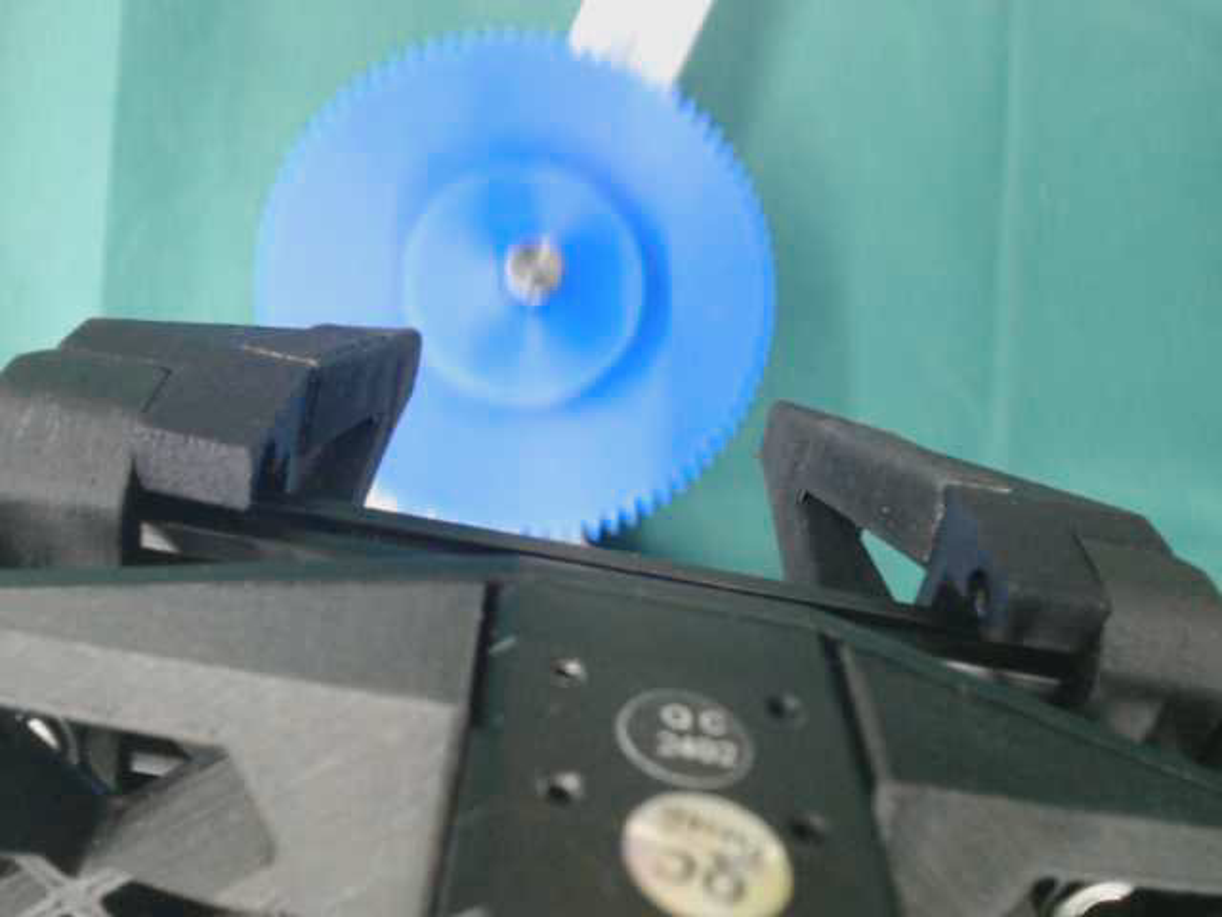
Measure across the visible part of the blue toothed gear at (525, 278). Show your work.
Physical span ~ 12.6 cm
Edges: (378, 67), (674, 492)
Span in the image = sqrt((674 - 378)**2 + (492 - 67)**2) = 518 px
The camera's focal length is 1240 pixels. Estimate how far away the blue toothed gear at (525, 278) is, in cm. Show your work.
Distance = focal length * physical span / span in the image = 1240 * 12.6 / 518 = 30.2 cm
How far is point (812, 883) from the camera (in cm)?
7.5
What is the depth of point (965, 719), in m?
0.09
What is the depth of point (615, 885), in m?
0.07
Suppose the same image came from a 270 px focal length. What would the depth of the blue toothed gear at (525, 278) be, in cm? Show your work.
Distance = focal length * physical span / span in the image = 270 * 12.6 / 518 = 6.6 cm
